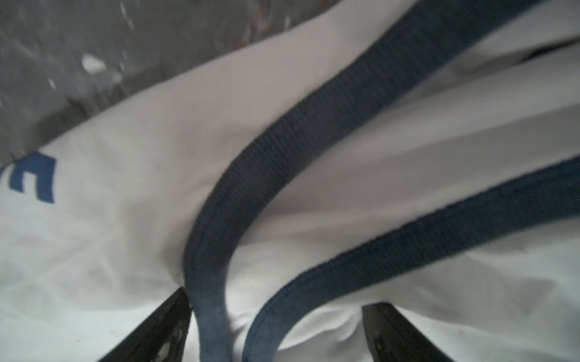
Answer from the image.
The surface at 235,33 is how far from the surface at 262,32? About 0.9 centimetres, straight-line.
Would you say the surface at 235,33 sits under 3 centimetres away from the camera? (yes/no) No
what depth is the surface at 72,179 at It's 9.0 centimetres away.
